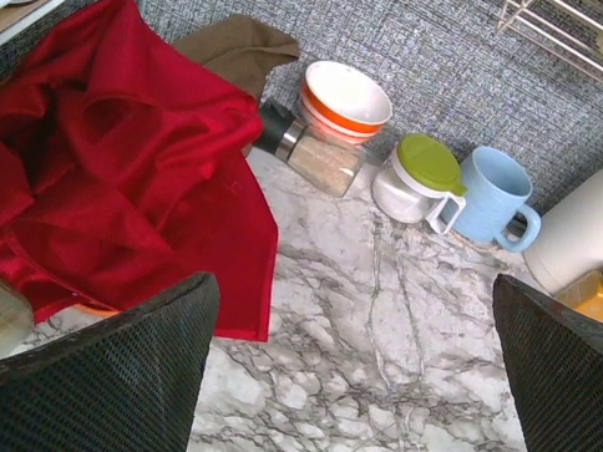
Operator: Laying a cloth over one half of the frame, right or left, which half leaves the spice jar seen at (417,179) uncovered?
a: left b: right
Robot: a
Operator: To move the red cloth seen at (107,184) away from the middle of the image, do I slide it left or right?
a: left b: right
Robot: a
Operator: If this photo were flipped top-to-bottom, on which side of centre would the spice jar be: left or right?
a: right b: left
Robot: a
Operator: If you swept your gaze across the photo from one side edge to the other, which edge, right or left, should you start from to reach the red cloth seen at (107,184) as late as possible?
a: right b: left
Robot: a
